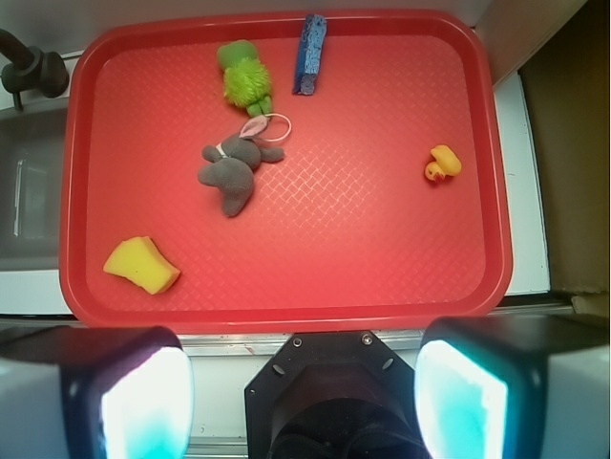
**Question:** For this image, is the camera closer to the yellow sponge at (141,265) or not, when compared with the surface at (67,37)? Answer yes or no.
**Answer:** yes

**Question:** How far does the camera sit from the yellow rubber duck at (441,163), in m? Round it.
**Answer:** 0.29 metres

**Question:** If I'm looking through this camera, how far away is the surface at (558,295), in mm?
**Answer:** 296 millimetres

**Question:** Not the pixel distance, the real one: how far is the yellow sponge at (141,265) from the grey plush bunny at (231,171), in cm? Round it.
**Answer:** 11 centimetres

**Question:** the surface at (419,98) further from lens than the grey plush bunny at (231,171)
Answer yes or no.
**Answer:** yes

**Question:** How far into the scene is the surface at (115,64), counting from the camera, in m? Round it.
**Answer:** 0.32 metres

